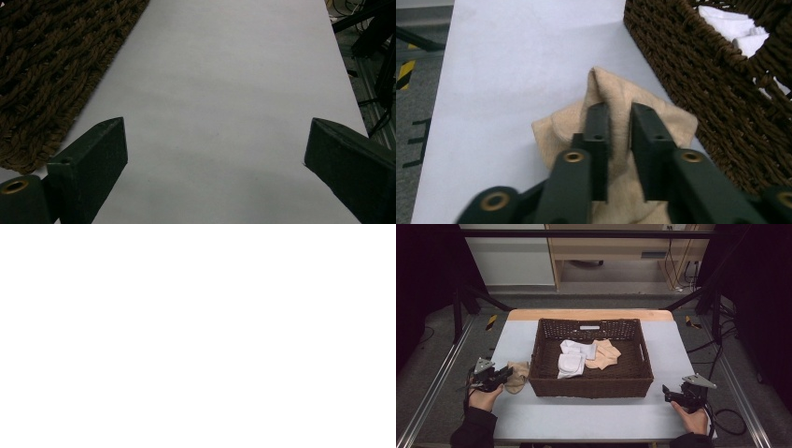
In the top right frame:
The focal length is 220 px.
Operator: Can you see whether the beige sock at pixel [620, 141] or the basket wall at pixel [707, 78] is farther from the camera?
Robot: the basket wall
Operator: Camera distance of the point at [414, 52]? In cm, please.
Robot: ~113.6 centimetres
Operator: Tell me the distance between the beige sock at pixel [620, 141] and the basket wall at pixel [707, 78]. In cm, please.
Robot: ~9.9 centimetres
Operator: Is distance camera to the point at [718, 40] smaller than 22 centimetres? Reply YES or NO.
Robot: YES
